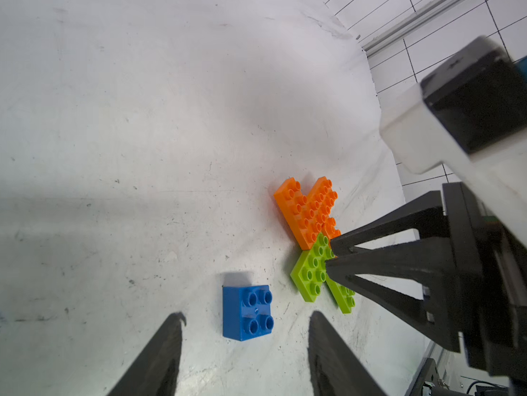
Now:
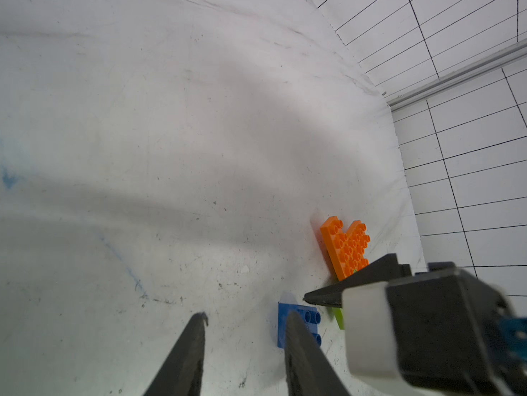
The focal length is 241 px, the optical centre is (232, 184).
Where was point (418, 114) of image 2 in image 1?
[395, 56]
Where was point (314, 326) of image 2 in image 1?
[265, 307]
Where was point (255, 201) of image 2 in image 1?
[183, 172]
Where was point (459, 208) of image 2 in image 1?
hidden
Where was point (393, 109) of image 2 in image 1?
[368, 54]
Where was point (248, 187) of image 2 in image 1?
[171, 156]
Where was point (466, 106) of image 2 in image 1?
[444, 39]
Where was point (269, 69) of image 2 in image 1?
[199, 10]
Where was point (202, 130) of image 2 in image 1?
[91, 90]
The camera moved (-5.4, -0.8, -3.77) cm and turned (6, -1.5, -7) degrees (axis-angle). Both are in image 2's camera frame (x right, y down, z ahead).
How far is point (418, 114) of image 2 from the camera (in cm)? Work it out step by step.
In image 1: (395, 56)
Lens distortion: small, but non-square pixels can throw off triangulation
Estimated depth: about 72.9 cm
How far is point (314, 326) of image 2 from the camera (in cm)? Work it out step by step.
In image 1: (265, 307)
Lens distortion: small, but non-square pixels can throw off triangulation
Estimated depth: about 21.1 cm
